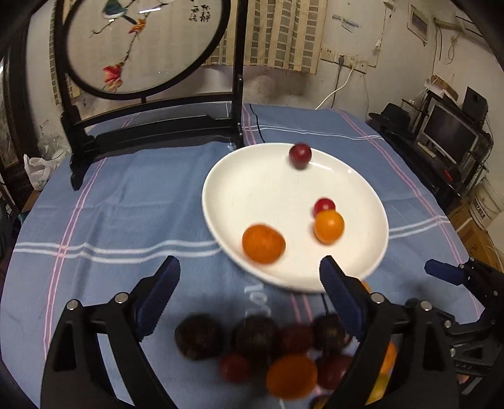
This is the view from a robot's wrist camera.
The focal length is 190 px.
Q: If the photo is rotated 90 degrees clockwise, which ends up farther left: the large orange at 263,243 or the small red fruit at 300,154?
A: the large orange
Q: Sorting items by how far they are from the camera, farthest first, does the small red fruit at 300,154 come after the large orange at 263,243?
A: no
